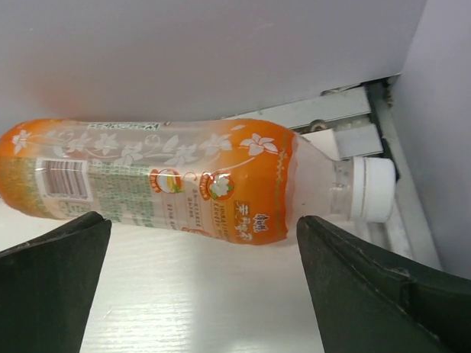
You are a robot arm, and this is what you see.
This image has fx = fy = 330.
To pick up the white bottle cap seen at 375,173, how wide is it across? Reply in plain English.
About 1.8 cm.

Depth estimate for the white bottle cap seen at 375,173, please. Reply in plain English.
14.4 cm.

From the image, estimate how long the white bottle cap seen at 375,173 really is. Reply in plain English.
It's 2.9 cm long.

